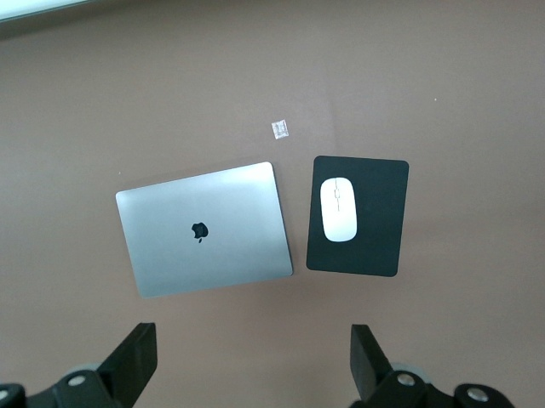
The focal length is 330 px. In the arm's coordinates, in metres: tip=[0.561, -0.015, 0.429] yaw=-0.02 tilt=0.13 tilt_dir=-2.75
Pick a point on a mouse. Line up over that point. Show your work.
Mouse: pixel (338, 209)
Going straight down, the gripper lands at: (299, 208)
Gap right in the image ≈ 0.068 m
Gap up in the image ≈ -0.001 m
Image right, in the arm's axes = (cos(yaw), sin(yaw)) = (cos(-0.02), sin(-0.02)) = (1.000, -0.020)
Image up, in the arm's axes = (-sin(yaw), cos(yaw)) = (0.020, 1.000)
Move = gap right * image right + gap up * image up = 0.068 * (1.000, -0.020) + (-0.001) * (0.020, 1.000) = (0.068, -0.002) m
Goal = tip + move = (0.561, -0.015) + (0.068, -0.002) = (0.629, -0.017) m
Distance to move = sqrt(0.068^2 + (-0.002)^2) = 0.068 m
Already lined up (within 0.02 m)? 0.068 >= 0.02, so no
